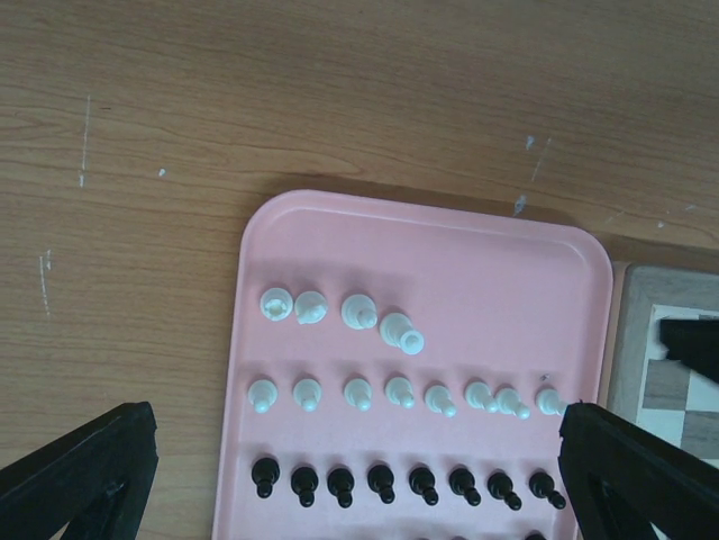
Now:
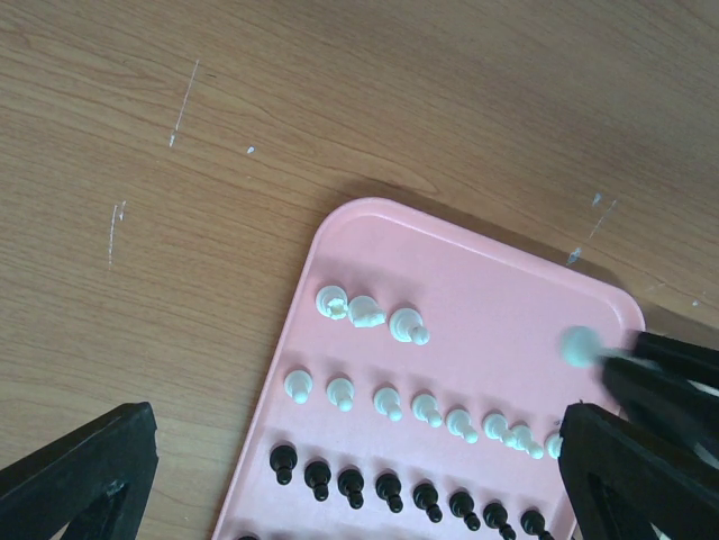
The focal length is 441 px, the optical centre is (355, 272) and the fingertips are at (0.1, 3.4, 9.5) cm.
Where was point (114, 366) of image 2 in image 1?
[75, 414]
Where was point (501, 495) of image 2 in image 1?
[502, 463]
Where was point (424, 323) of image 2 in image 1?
[376, 306]
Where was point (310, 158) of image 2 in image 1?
[223, 166]
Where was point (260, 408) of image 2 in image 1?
[226, 426]
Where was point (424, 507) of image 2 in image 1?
[420, 492]
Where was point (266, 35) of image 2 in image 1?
[151, 56]
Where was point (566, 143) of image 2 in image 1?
[483, 92]
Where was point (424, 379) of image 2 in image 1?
[393, 362]
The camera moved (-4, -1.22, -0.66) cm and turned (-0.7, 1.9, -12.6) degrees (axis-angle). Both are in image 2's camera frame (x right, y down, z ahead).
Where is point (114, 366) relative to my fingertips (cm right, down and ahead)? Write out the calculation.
In image 1: (75, 414)
Lens distortion: small
With the camera's turn undone = (75, 414) rotated by (0.7, -1.9, 12.6) degrees = (31, 344)
Parallax in x = 31 - 114 = -83 px
Pixels from centre = 31 - 355 = -324 px
Depth = (focal length * move right - pixels from centre * move ahead) / parallax = (441 * (-4) - (-324) * (-0.66)) / (-83) = (-1764 - 213.84) / (-83) = -1977.84 / (-83) = 23.8 cm
Right of the camera ≈ -13.2 cm
Down from the camera ≈ 5.1 cm
From the fingertips = (right, down, depth) - fingertips = (-13.2, 5.1, 23.8) - (0.1, 3.4, 9.5) = (-13.3, 1.7, 14.3) cm
Between the fingers? no
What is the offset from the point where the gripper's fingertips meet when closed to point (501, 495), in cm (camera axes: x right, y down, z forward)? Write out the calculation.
In image 1: (502, 463)
Lens distortion: small
With the camera's turn undone = (502, 463) rotated by (0.7, -1.9, 12.6) degrees = (442, 480)
Parallax in x = 442 - 501 = -59 px
Pixels from centre = 442 - 355 = 87 px
Depth = (focal length * move right - pixels from centre * move ahead) / parallax = (441 * (-4) - 87 * (-0.66)) / (-59) = (-1764 - (-57.42)) / (-59) = -1706.58 / (-59) = 28.9 cm
Right of the camera ≈ 9.7 cm
Down from the camera ≈ 14.8 cm
From the fingertips = (right, down, depth) - fingertips = (9.7, 14.8, 28.9) - (0.1, 3.4, 9.5) = (9.6, 11.4, 19.4) cm
Between the fingers? no
